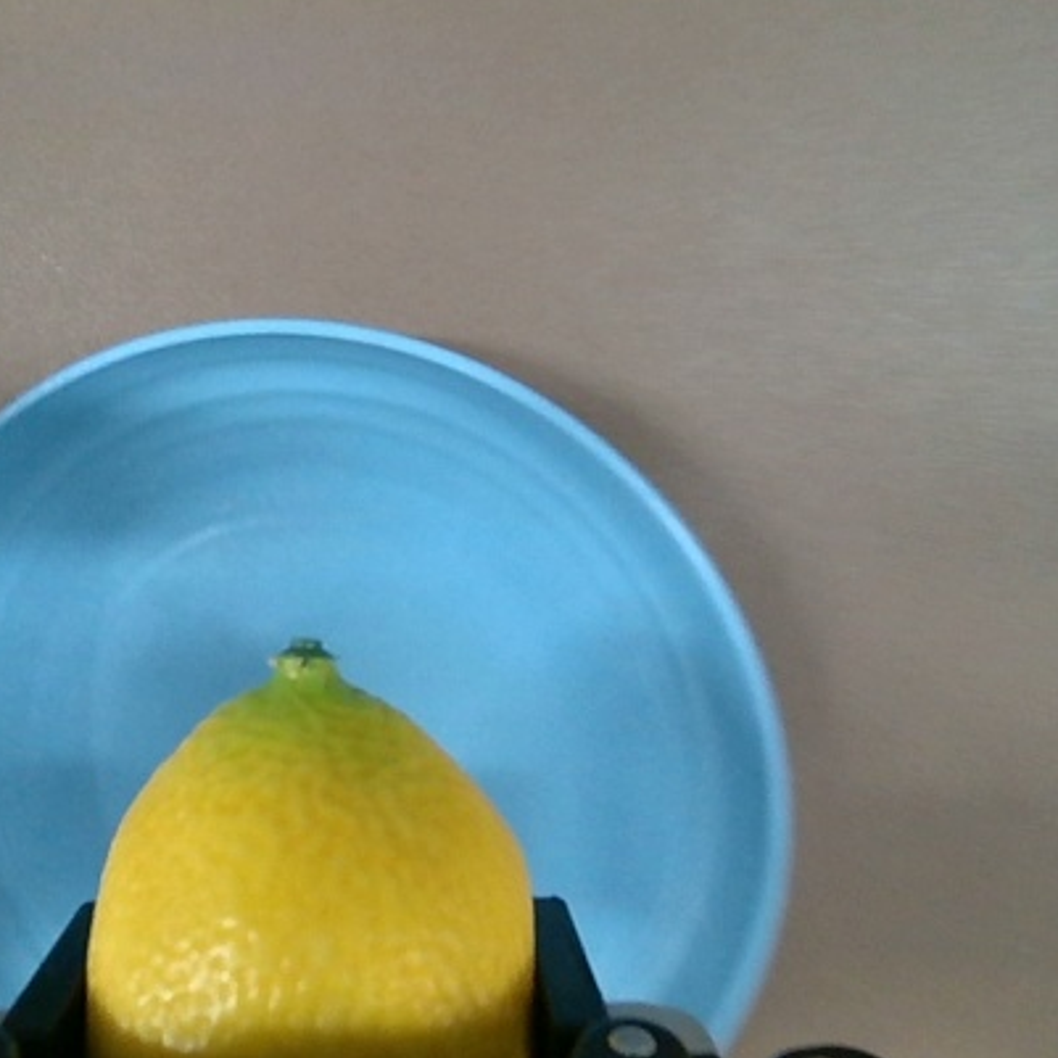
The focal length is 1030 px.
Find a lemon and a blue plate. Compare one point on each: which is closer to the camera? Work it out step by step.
Lemon: at (312, 945), depth ≈ 11.4 cm
Blue plate: at (212, 494), depth ≈ 22.2 cm
Compare the depths: 11.4 < 22.2
Closer: lemon
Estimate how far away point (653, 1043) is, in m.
0.112
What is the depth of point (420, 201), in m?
0.210
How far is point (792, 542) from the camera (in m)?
0.209
